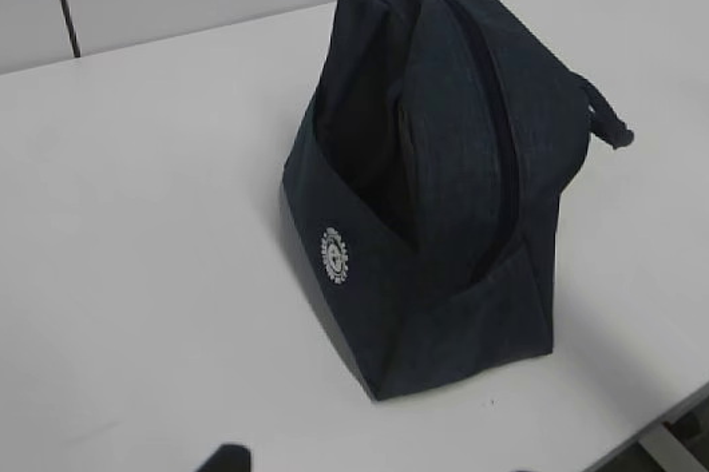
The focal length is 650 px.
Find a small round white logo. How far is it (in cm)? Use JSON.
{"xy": [335, 253], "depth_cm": 38.0}
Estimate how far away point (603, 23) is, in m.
0.699
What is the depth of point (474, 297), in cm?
34.9
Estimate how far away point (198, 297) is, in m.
0.419
